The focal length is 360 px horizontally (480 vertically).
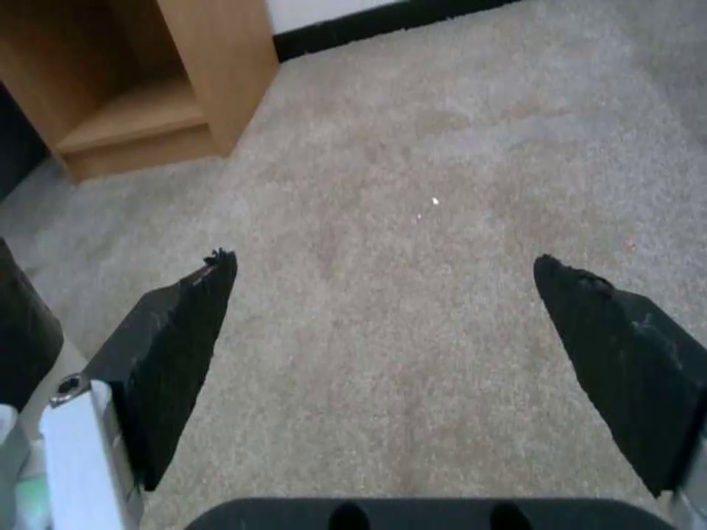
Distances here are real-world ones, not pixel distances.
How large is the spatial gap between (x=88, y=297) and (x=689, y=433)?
640 mm

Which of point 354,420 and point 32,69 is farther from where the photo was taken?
point 32,69

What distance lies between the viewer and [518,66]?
57.8cm

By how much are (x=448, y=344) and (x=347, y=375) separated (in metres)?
0.096

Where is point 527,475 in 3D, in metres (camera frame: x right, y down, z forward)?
(0.123, 0.112, 0.254)

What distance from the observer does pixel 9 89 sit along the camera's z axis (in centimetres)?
65.3

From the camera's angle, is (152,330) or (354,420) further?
(354,420)

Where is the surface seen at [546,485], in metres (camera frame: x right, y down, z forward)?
(0.133, 0.114, 0.248)

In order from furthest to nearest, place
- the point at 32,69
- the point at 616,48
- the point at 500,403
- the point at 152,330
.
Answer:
the point at 32,69 → the point at 616,48 → the point at 500,403 → the point at 152,330

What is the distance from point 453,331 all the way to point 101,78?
91.3cm

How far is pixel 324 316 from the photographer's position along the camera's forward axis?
38.4 cm

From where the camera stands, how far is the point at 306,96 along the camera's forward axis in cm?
72.3

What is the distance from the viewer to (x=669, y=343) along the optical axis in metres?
0.076

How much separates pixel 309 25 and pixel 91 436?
874 mm

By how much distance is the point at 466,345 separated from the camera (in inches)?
12.75

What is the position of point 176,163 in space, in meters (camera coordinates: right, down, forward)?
(-0.354, -0.155, 0.699)

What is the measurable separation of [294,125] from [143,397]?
0.632 metres

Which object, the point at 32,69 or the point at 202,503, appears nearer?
the point at 202,503

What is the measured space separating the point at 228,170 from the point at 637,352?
638 millimetres

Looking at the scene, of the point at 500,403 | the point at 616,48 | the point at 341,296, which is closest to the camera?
the point at 500,403

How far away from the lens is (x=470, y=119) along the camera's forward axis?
0.527m

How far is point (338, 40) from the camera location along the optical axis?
82.3 centimetres

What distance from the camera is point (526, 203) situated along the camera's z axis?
40.5 centimetres
